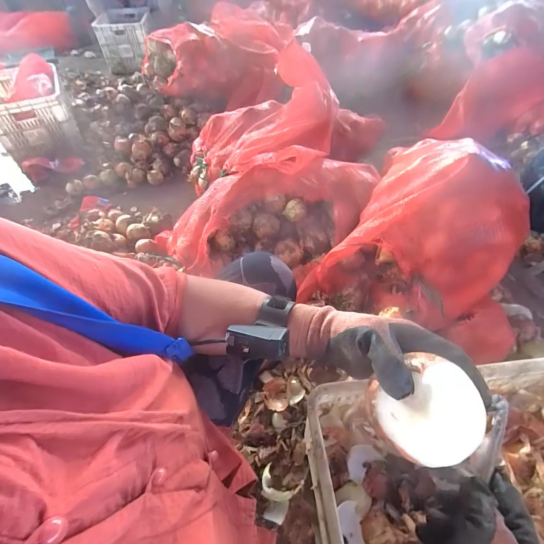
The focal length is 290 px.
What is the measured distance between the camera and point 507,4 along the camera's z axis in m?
1.39

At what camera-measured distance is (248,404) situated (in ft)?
2.35

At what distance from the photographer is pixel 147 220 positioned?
1100 millimetres

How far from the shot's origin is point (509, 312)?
851mm

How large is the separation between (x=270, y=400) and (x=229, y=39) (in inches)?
65.10

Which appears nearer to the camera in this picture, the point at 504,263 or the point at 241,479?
the point at 241,479

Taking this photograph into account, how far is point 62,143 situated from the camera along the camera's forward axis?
1359 millimetres

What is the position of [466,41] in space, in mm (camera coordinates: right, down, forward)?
(963, -1141, 1524)

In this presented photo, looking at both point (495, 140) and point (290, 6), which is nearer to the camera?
point (495, 140)

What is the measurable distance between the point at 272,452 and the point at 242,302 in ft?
1.54

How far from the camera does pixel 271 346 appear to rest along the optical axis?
0.974 feet

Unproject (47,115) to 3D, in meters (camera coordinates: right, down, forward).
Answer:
(-0.936, -0.649, 1.223)

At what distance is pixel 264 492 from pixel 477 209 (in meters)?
0.85

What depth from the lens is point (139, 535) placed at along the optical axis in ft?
0.60

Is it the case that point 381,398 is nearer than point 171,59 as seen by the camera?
Yes

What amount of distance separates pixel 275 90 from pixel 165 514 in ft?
5.40

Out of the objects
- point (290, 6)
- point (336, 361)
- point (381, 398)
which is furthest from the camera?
point (290, 6)

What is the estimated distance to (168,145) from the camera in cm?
135.6

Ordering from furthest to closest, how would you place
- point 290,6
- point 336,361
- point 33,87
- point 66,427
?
point 290,6, point 33,87, point 336,361, point 66,427

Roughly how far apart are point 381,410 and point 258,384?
1.682 ft

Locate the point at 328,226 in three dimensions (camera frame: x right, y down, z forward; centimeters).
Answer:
(19.1, -15.0, 100.6)

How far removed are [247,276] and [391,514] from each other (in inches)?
17.56

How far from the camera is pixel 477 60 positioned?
156.7cm
